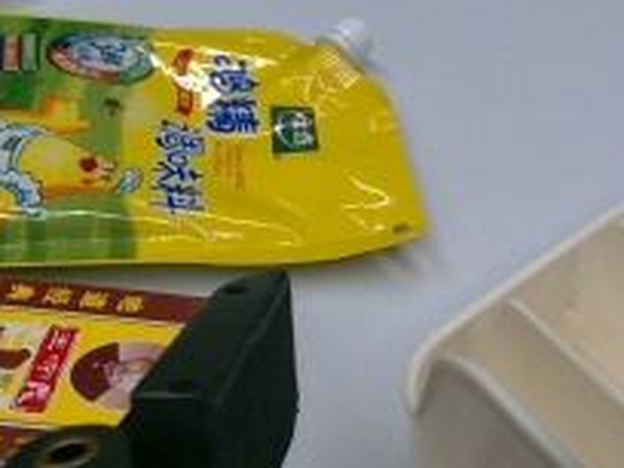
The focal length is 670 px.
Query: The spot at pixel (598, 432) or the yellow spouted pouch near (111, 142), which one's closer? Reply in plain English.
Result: Of the yellow spouted pouch near (111, 142) and the spot at pixel (598, 432), the shallower in depth is the spot at pixel (598, 432).
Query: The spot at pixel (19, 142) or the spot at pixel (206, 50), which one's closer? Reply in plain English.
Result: Of the spot at pixel (206, 50) and the spot at pixel (19, 142), the shallower in depth is the spot at pixel (19, 142).
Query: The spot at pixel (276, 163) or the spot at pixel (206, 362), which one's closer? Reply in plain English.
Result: Of the spot at pixel (206, 362) and the spot at pixel (276, 163), the shallower in depth is the spot at pixel (206, 362).
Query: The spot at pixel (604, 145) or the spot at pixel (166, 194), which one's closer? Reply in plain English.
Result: Of the spot at pixel (166, 194) and the spot at pixel (604, 145), the shallower in depth is the spot at pixel (166, 194).
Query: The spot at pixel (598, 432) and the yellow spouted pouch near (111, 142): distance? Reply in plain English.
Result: Measured point to point, the spot at pixel (598, 432) and the yellow spouted pouch near (111, 142) are 207 mm apart.
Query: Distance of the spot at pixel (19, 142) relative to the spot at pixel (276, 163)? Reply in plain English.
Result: The straight-line distance between the spot at pixel (276, 163) and the spot at pixel (19, 142) is 92 mm.
